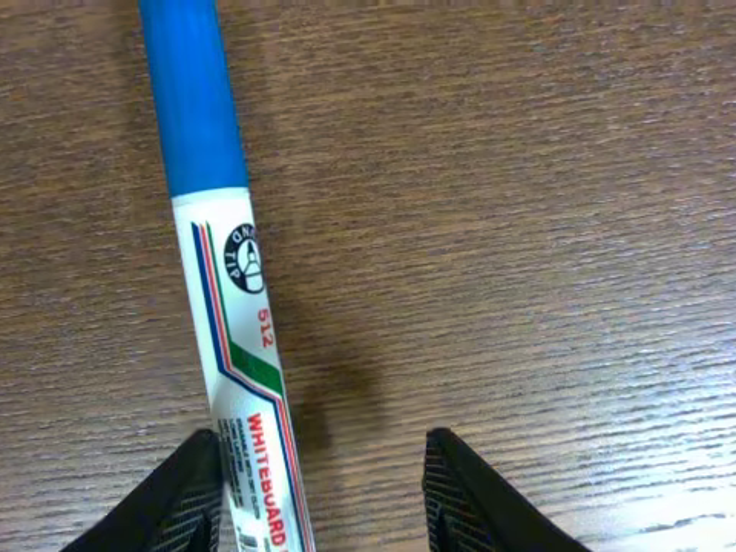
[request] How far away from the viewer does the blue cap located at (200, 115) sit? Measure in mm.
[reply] It's roughly 89 mm from the lens.
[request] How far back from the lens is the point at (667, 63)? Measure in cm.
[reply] It's roughly 10.7 cm from the lens.
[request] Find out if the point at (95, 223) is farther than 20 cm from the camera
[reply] No.
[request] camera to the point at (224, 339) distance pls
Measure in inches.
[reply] That's 3.6 in.
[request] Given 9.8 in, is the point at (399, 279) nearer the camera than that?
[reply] Yes.
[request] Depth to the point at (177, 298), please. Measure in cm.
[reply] It's roughly 10.6 cm from the lens.
